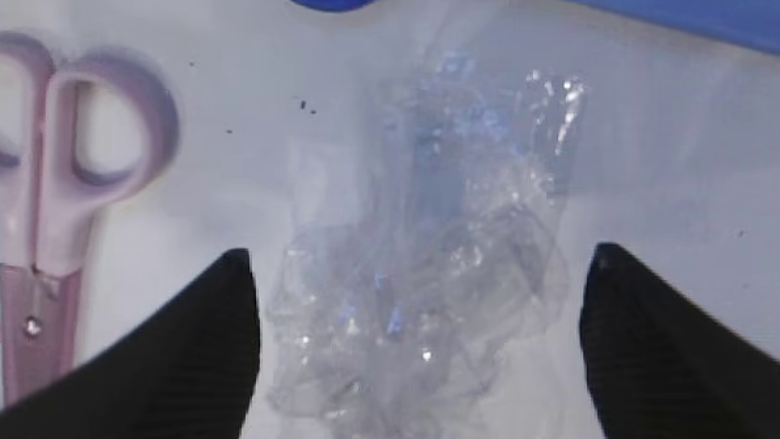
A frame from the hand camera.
- gap between jaw tips and the crumpled plastic sheet at (420, 259)? A rough figure will do. Tell me briefly.
- Close to 4 cm.
